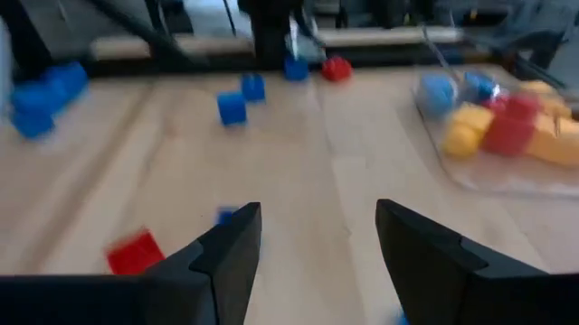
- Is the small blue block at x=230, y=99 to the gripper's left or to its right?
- Left.
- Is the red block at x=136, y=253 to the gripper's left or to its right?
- Left.
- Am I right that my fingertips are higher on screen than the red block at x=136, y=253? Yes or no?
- Yes.
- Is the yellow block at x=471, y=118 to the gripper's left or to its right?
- Right.
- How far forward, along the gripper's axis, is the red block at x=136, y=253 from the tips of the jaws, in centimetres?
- Around 7.4 centimetres to go.
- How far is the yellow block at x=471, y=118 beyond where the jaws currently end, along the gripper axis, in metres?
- Something like 0.198 metres.
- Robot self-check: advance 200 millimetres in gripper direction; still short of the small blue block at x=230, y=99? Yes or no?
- Yes.
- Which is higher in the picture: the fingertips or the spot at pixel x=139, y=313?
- In the picture, the fingertips appear higher than the spot at pixel x=139, y=313.
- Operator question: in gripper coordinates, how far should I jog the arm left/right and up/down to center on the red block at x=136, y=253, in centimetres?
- It's 11.9 centimetres left and 7.5 centimetres down.
